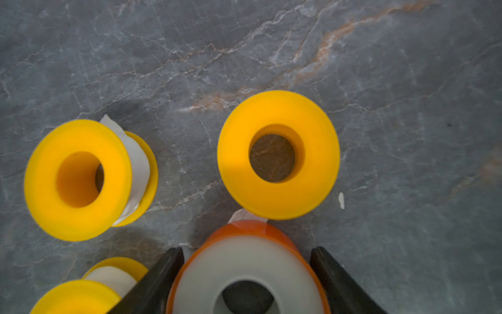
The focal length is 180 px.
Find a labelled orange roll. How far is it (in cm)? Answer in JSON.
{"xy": [281, 112], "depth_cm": 8.6}
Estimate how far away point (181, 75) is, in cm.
11.7
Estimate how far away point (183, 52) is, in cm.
11.8
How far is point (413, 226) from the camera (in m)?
0.099
